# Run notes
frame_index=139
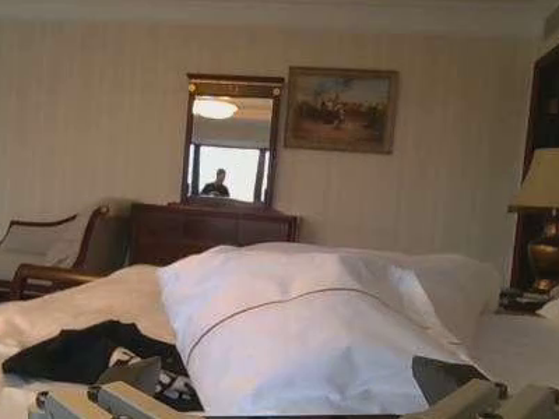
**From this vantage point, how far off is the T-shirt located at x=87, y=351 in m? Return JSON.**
{"estimate_m": 0.87}

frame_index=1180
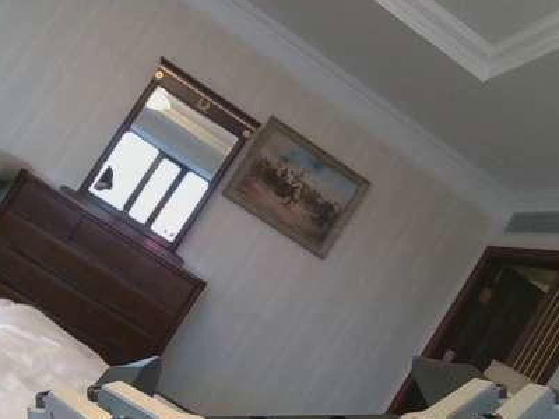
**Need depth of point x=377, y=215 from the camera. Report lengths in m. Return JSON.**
{"estimate_m": 3.69}

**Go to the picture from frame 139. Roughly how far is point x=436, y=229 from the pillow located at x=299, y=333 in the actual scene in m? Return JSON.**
{"estimate_m": 3.56}

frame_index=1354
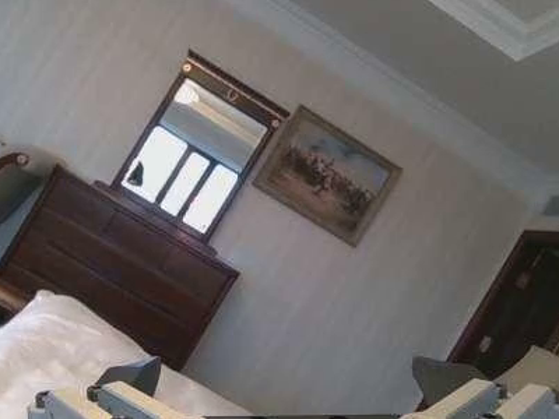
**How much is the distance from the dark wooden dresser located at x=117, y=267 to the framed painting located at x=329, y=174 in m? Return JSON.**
{"estimate_m": 1.45}

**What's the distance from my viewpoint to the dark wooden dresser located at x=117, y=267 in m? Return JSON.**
{"estimate_m": 2.94}

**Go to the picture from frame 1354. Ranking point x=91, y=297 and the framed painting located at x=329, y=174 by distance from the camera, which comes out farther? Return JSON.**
{"estimate": "framed painting located at x=329, y=174"}

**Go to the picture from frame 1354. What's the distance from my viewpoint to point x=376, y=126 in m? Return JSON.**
{"estimate_m": 3.63}

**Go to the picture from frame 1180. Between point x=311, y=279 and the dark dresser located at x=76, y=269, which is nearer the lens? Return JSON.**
{"estimate": "dark dresser located at x=76, y=269"}

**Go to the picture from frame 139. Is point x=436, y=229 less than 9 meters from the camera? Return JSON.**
{"estimate": true}

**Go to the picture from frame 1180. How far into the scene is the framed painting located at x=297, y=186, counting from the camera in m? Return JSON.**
{"estimate_m": 3.58}

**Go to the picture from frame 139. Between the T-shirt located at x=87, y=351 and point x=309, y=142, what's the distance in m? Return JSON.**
{"estimate_m": 3.37}

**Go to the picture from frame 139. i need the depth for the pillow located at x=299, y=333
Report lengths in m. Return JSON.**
{"estimate_m": 0.65}

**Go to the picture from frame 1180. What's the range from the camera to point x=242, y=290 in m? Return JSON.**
{"estimate_m": 3.51}

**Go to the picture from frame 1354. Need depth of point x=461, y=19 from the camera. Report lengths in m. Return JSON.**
{"estimate_m": 2.69}

